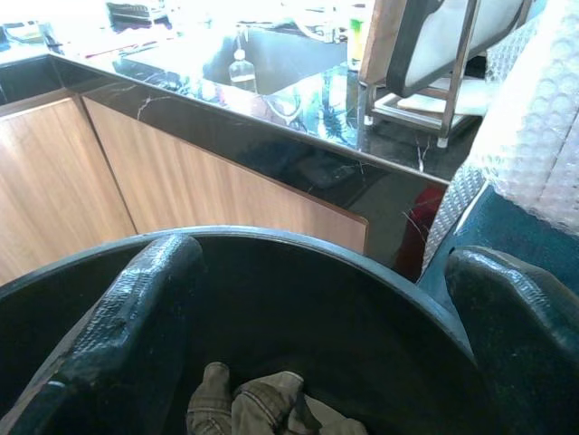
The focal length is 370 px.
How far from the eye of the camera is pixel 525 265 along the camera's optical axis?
8.0 cm

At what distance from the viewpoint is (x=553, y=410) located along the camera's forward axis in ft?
0.207

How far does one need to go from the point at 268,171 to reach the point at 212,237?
16.43 inches

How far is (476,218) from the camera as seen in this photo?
0.982 ft

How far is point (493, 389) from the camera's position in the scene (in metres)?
0.079

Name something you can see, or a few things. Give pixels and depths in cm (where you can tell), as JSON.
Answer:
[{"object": "glossy dark countertop", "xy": [298, 100]}, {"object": "crumpled brownish garment", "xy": [262, 409], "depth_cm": 25.7}]

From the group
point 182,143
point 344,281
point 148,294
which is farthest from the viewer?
point 182,143

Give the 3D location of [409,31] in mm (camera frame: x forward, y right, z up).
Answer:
(337, 109, 172)

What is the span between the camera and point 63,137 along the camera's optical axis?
45.48 inches

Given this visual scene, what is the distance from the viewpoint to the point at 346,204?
52.1 cm

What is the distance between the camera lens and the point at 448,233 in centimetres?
37.3

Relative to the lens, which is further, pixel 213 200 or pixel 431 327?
pixel 213 200

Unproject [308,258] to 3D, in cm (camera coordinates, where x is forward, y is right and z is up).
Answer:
(21.0, 1.0, -2.4)

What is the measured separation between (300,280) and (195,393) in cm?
13.0

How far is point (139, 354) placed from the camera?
62mm

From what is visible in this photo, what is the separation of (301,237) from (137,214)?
124.6 centimetres

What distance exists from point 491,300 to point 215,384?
0.245 m

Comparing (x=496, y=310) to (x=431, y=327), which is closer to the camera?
(x=496, y=310)
